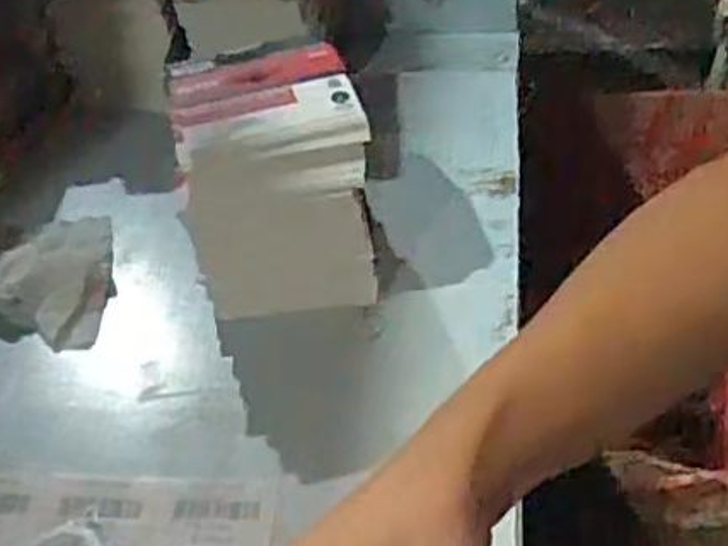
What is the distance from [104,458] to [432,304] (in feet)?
0.70

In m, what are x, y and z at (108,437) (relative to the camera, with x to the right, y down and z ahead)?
(-0.139, 0.089, 0.520)

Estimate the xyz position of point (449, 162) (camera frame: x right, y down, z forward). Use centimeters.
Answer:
(6.2, -8.0, 69.8)

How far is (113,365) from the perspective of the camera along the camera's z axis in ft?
1.85

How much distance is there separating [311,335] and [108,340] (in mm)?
123

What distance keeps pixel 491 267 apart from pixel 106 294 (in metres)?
0.24

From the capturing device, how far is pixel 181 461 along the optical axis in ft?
1.67

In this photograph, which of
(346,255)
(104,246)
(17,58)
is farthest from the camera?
(17,58)

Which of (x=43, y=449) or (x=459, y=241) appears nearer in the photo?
(x=43, y=449)

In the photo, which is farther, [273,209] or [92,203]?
[92,203]

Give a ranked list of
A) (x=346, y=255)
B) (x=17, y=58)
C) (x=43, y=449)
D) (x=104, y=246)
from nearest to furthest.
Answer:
(x=43, y=449), (x=346, y=255), (x=104, y=246), (x=17, y=58)

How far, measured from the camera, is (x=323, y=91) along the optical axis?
0.54 m

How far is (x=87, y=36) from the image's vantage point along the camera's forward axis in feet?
2.42

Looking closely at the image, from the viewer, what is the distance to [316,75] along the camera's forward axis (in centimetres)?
54.7

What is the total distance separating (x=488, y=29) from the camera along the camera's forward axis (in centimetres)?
85.4

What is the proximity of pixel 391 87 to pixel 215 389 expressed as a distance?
1.107ft

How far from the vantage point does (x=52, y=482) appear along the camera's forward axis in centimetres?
50.0

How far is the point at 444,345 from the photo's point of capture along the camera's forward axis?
0.58 metres

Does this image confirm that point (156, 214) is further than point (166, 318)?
Yes

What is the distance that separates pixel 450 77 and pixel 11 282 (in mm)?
399

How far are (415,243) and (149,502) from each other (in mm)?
243

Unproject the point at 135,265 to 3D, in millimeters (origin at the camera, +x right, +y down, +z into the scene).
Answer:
(-150, -5, 621)

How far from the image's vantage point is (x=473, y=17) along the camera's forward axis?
851 mm
